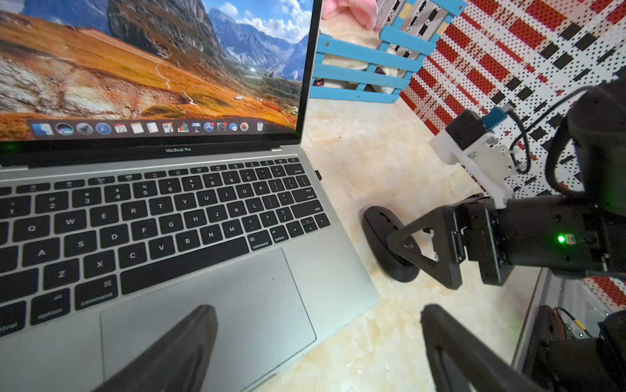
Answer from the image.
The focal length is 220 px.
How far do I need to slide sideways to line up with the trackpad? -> left by 1.7 inches
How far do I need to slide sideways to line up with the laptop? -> left by 5.3 inches
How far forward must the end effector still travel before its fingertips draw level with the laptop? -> 4.3 inches
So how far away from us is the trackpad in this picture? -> 7.3 inches
